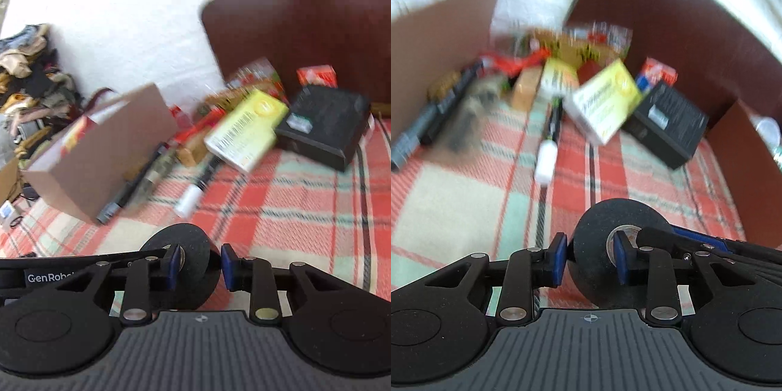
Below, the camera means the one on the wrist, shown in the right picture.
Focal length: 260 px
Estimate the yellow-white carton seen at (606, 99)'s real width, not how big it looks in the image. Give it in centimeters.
~6.9 centimeters.
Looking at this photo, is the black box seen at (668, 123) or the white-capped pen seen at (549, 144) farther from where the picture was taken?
The black box.
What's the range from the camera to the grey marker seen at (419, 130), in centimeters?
~18.8 centimeters.
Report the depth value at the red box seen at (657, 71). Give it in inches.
~15.8 inches.
